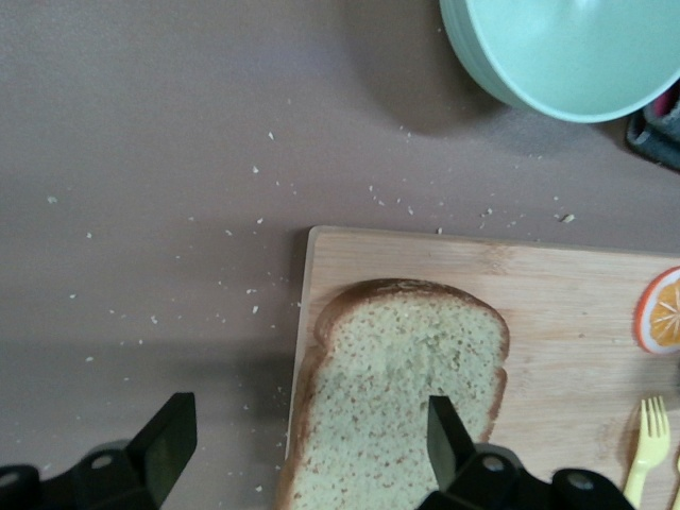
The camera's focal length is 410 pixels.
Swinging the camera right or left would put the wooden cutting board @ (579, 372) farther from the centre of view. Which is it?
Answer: Left.
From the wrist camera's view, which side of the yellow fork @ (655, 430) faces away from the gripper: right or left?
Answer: Right.
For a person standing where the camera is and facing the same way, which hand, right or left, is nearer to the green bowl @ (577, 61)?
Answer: Right.
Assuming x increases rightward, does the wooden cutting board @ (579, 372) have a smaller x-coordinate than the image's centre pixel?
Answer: No.
